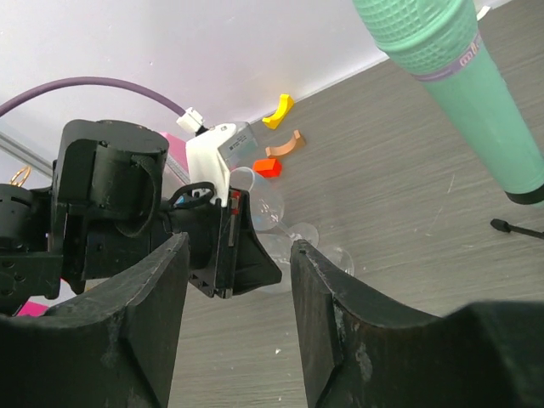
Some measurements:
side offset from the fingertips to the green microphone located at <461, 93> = 119 mm right.
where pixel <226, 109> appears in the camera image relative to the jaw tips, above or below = Above.
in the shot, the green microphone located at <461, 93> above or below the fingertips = Above.
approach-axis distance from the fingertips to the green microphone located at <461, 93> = 89 mm.
